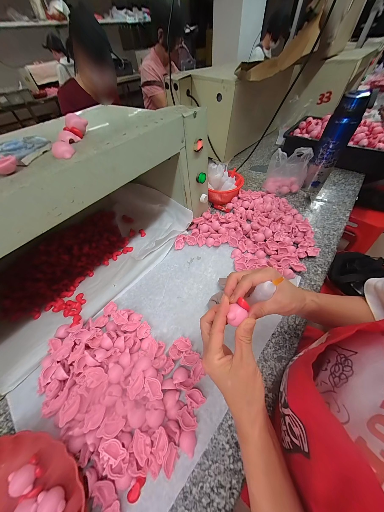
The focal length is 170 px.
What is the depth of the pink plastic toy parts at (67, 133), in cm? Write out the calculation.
Opposite edges: (78, 115), (59, 159)
Physical size ≈ 7.5 cm
Apparent size = sqrt((78 - 59)^2 + (159 - 115)^2) = 48 px
Depth = focal length * physical size / apparent size = 170 * 7.5 / 48 = 26.6 cm
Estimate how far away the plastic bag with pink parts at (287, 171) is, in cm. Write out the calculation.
Opposite edges: (297, 148), (281, 196)
Physical size ≈ 18.4 cm
Apparent size = sqrt((297 - 281)^2 + (196 - 148)^2) = 51 px
Depth = focal length * physical size / apparent size = 170 * 18.4 / 51 = 61.3 cm
